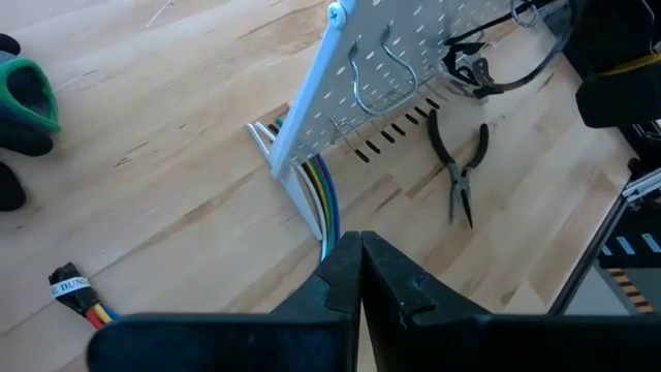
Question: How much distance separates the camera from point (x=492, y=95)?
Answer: The depth is 49.1 centimetres.

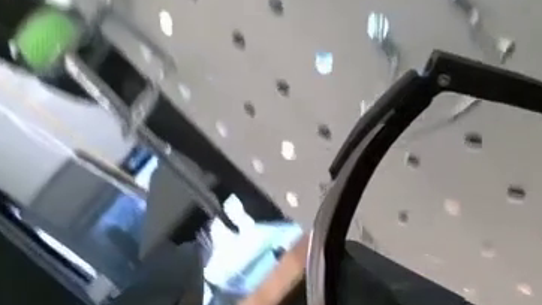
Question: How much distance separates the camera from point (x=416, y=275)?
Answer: The depth is 8.5 centimetres.

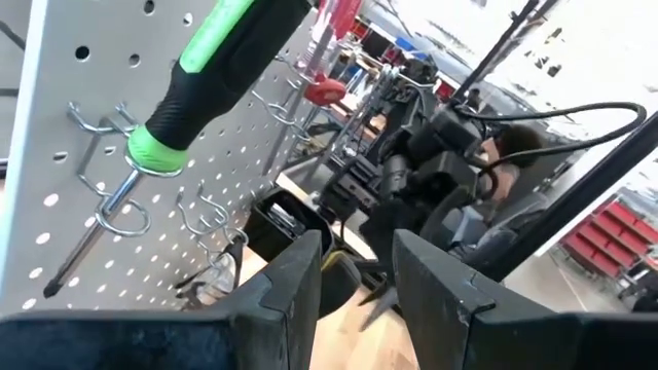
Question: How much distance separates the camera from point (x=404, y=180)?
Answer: The depth is 35.8 centimetres.

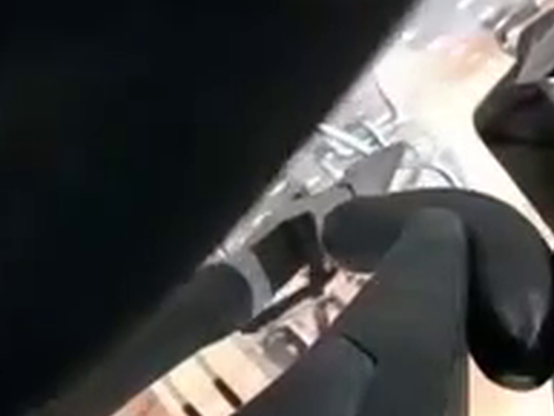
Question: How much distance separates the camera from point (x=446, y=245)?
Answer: The depth is 9.4 centimetres.

